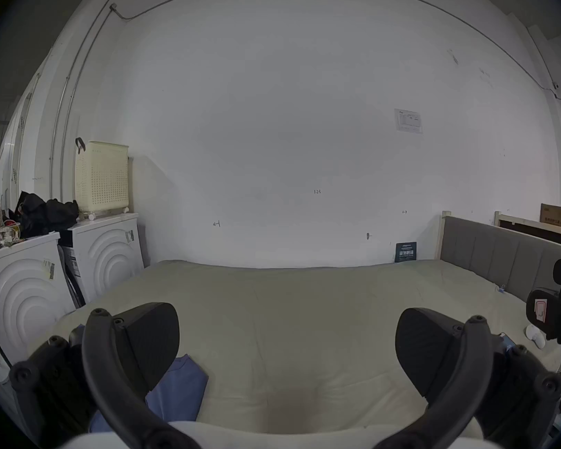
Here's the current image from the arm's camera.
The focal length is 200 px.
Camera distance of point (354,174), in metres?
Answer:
About 1.128 m from the camera.
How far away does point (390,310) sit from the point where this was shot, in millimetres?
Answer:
Roughly 657 mm.
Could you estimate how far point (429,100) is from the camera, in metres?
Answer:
Maybe 0.982 m.
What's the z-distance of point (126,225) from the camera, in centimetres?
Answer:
About 103.0 cm.
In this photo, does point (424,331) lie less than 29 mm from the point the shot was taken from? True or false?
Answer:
false
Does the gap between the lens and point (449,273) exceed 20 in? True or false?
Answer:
true
